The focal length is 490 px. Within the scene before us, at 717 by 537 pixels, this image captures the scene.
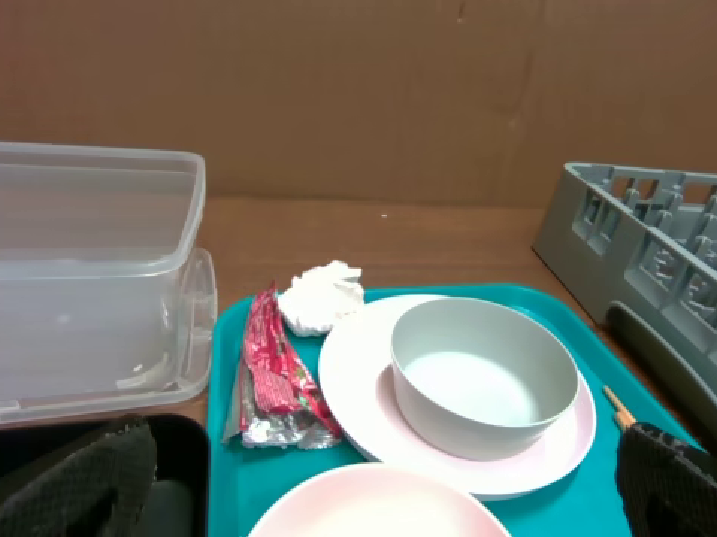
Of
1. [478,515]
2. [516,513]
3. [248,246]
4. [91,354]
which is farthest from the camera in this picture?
[248,246]

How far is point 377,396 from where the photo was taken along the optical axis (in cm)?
32.2

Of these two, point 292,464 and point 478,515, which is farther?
point 292,464

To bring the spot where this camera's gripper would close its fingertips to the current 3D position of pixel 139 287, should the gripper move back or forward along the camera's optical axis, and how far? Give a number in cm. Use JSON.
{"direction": "forward", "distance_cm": 16.8}

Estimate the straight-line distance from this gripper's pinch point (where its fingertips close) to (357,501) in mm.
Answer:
151

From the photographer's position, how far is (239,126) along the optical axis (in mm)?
562

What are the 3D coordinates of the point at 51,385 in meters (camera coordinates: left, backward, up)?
(0.181, -0.295, -0.069)

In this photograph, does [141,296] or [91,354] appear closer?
[141,296]

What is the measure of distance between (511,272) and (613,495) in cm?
26.7

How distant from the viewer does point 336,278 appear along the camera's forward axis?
1.264 feet

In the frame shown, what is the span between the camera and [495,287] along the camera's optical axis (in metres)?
0.443

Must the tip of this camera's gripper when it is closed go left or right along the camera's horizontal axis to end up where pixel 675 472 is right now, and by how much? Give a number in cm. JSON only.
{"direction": "right", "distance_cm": 4.6}

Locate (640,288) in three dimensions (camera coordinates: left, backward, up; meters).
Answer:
(-0.238, -0.395, -0.017)

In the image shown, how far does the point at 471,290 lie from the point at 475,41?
30.4 centimetres

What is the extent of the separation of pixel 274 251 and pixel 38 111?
29.3 cm

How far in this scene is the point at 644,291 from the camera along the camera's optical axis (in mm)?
389

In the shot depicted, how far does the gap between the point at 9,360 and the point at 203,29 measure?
0.376 metres

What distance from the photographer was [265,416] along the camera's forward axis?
28.4 centimetres

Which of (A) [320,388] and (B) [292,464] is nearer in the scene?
(B) [292,464]

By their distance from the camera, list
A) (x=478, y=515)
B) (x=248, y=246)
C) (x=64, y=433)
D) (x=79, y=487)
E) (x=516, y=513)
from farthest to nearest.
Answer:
(x=248, y=246) > (x=516, y=513) > (x=64, y=433) > (x=478, y=515) > (x=79, y=487)

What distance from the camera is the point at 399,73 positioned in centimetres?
55.7

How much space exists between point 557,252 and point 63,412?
460 millimetres

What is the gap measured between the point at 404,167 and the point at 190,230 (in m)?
0.373

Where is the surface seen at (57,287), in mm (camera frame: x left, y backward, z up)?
(152, -253, -9)

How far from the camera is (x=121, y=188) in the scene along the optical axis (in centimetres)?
40.6

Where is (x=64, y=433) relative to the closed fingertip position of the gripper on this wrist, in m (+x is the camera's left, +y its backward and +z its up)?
(0.145, -0.144, -0.045)

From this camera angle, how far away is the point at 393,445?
28.4cm
